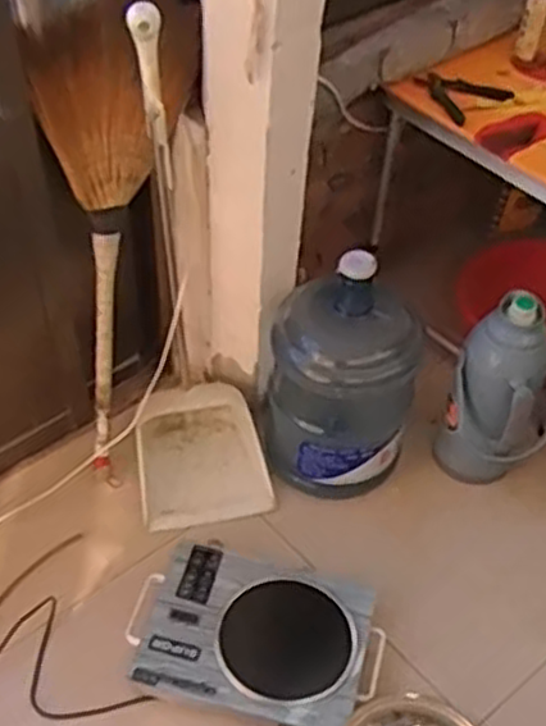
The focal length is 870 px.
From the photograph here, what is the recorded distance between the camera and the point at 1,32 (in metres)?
1.128

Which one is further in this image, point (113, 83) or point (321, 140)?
point (321, 140)

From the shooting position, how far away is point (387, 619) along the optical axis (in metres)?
1.496

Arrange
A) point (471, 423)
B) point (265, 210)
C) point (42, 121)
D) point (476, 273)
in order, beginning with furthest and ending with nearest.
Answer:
point (476, 273) → point (471, 423) → point (265, 210) → point (42, 121)

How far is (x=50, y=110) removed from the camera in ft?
4.009

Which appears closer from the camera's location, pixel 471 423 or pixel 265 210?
pixel 265 210

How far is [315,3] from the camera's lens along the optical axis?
3.791 ft

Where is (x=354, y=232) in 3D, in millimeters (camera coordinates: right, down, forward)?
(161, -255, 1777)

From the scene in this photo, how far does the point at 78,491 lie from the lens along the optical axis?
5.091ft

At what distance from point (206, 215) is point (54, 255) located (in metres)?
0.266

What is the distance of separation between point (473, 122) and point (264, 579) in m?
0.815

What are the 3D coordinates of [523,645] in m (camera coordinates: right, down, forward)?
(0.436, 0.492, 1.473)

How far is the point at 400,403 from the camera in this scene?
144.3 cm

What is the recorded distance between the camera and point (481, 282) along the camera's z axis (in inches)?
71.00

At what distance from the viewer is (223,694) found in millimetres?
1291

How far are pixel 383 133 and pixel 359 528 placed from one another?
2.343 feet

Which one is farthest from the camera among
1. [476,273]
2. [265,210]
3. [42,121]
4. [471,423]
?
[476,273]

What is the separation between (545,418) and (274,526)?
525 mm

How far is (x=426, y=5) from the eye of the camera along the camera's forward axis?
1.535 meters

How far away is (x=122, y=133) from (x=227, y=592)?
725 millimetres

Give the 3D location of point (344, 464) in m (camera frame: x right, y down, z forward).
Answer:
(0.125, 0.179, 1.522)

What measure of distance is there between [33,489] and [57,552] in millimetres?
194

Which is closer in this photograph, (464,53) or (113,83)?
(113,83)
